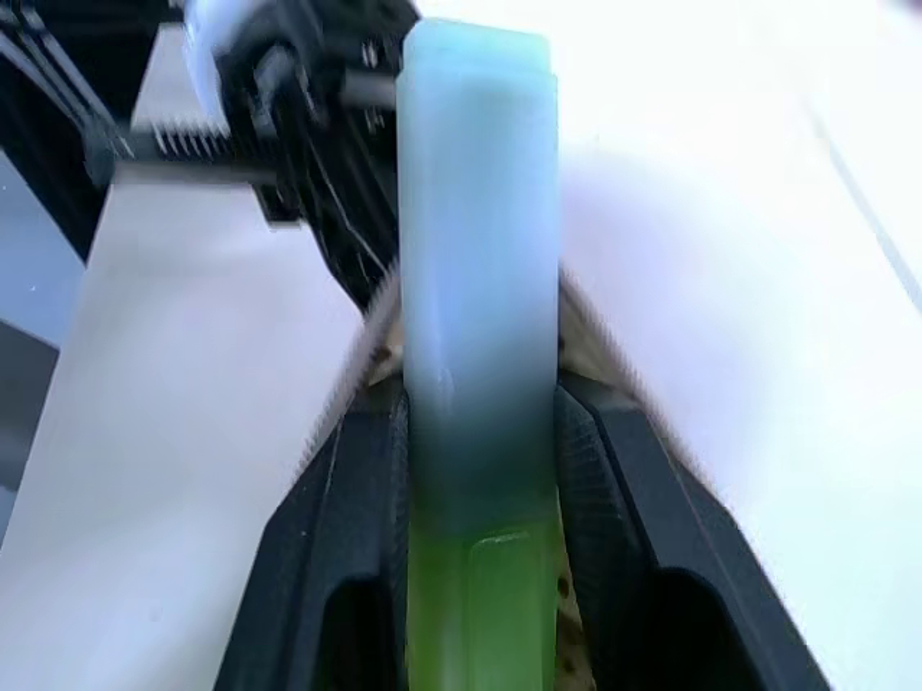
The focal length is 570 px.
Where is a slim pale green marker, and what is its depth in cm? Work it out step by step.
Location: (476, 85)
Opposite edges: (405, 357), (554, 354)
Size in pixels = √((554 − 405)² + (357 − 354)²) = 149 px
Physical size ≈ 2.3 cm
Distance from the camera = focal length × physical size / size in pixels = 570 × 2.3 / 149 = 8.8 cm
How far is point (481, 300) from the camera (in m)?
0.085
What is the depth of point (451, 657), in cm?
9.3
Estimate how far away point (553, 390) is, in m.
0.088
